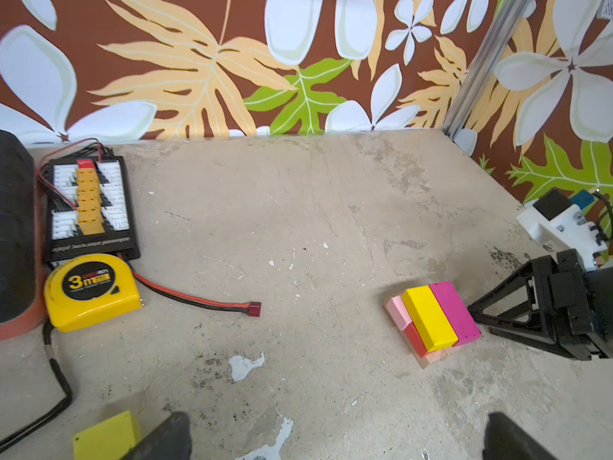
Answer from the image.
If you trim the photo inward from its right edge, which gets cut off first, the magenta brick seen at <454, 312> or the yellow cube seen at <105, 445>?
The magenta brick.
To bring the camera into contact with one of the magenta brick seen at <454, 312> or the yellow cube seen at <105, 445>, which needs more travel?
The magenta brick.
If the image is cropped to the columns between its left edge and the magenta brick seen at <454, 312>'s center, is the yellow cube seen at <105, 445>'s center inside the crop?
Yes.
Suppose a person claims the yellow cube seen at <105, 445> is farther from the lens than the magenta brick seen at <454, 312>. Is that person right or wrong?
Wrong.
